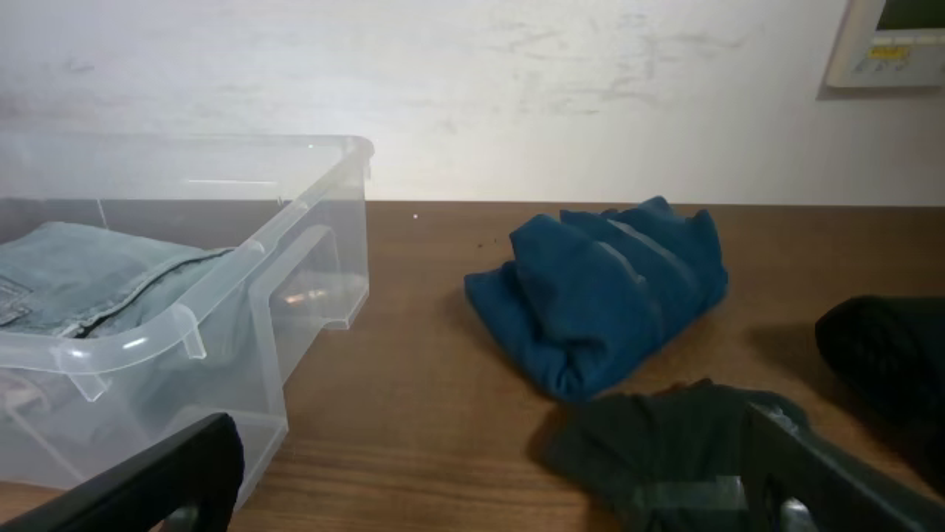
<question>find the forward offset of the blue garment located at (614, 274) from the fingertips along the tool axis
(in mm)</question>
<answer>Approx. 204 millimeters</answer>
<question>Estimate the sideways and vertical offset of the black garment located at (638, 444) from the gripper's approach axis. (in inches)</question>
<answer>3.5 inches to the right, 4.8 inches down</answer>
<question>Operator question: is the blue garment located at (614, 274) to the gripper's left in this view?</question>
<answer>No</answer>
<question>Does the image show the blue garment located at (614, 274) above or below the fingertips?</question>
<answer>Above</answer>
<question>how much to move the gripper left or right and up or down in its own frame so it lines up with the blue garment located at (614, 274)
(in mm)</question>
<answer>92 millimeters to the right, 61 millimeters down</answer>
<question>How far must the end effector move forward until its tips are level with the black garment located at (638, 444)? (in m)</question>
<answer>Approx. 0.121 meters</answer>
